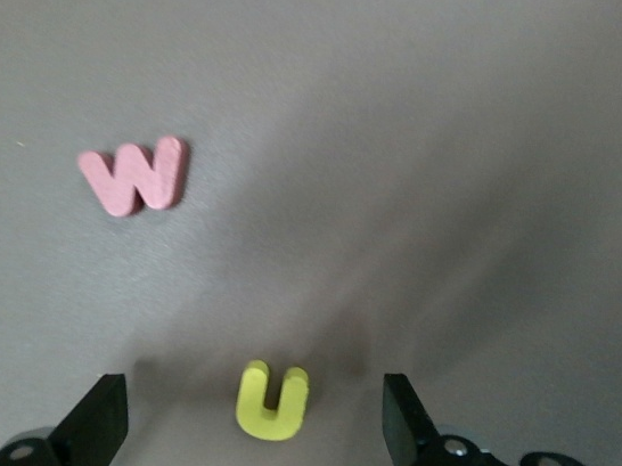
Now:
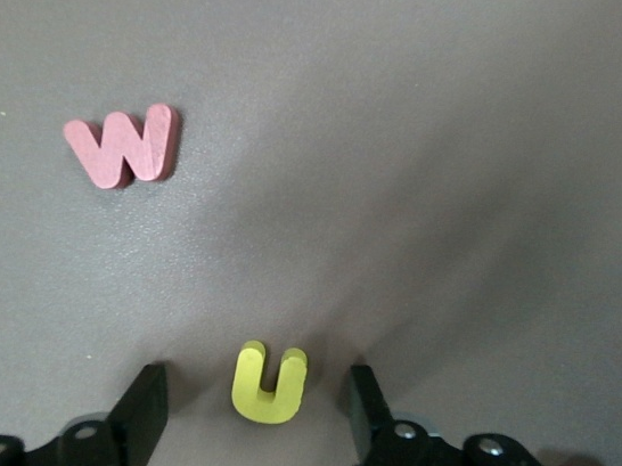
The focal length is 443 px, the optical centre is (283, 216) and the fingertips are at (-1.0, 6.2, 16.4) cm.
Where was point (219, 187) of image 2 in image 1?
[224, 214]
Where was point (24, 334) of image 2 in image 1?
[38, 353]
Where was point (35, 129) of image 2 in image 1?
[51, 159]
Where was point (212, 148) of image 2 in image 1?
[218, 177]
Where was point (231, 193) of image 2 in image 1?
[236, 220]
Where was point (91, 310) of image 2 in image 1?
[102, 331]
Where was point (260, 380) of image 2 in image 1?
[263, 398]
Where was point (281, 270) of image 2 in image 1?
[283, 290]
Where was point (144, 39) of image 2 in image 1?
[154, 74]
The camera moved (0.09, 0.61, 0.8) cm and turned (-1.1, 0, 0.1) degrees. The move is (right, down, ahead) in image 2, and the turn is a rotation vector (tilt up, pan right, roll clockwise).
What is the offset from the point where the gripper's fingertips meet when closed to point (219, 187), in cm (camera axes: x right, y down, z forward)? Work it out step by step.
Same point in image 1: (224, 214)
Lens distortion: small
Corrected for the turn = (224, 214) rotated by (1.1, 0, -0.1) degrees = (224, 206)
Parallax in y = 206 − 187 = 19 px
Pixels from centre = 206 − 216 = -10 px
Depth = (focal length × move down − pixels from centre × move ahead) / parallax = (443 × 0.61 − (-10) × 0.8) / 19 = (270.23 − (-8)) / 19 = 278.23 / 19 = 14.6 cm
Right of the camera = (x − centre x) × depth / focal length = (219 − 283) × 14.6 / 443 = -2.1 cm
Down from the camera = (y − centre y) × depth / focal length = (187 − 216) × 14.6 / 443 = -1.0 cm
Offset = (right, down, depth) − fingertips = (-2.1, -1.0, 14.6) − (-1.0, 6.2, 16.4) = (-1.1, -7.2, -1.8) cm
Would closing now pinch that exact spot? no
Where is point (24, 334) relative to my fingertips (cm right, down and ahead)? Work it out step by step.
Same point in image 1: (38, 353)
Lens distortion: small
Corrected for the turn = (38, 353) rotated by (1.1, 0, -0.1) degrees = (40, 344)
Parallax in x = 40 − 24 = 16 px
Pixels from centre = 40 − 283 = -243 px
Depth = (focal length × move right − pixels from centre × move ahead) / parallax = (443 × 0.09 − (-243) × 0.8) / 16 = (39.87 − (-194.4)) / 16 = 234.27 / 16 = 14.6 cm
Right of the camera = (x − centre x) × depth / focal length = (24 − 283) × 14.6 / 443 = -8.5 cm
Down from the camera = (y − centre y) × depth / focal length = (334 − 216) × 14.6 / 443 = 3.9 cm
Offset = (right, down, depth) − fingertips = (-8.5, 3.9, 14.6) − (-1.0, 6.2, 16.4) = (-7.5, -2.3, -1.8) cm
Would closing now pinch that exact spot? no
